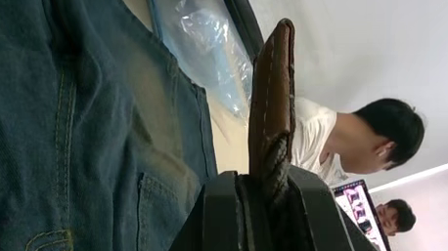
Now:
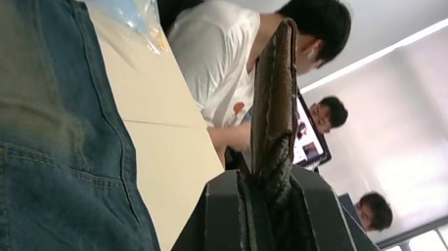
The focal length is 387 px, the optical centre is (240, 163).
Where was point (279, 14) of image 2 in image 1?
[355, 114]
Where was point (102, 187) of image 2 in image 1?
hidden
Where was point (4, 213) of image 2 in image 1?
[145, 227]
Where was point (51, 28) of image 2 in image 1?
[182, 104]
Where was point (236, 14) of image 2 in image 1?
[315, 109]
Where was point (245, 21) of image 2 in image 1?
[322, 117]
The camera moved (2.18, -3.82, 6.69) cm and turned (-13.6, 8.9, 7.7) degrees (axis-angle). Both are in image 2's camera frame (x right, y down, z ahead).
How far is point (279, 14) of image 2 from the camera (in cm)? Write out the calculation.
Match in image 1: (355, 114)
Lens distortion: small
Without the rotation = (355, 114) rotated by (13.6, -8.9, -7.7) degrees = (283, 7)
Shift in y = 7 - 14 = -7 px, too small to triangulate
Estimated depth: about 114.6 cm
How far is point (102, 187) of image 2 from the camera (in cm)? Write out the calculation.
Match in image 1: hidden, so can't triangulate
Estimated depth: about 33.3 cm
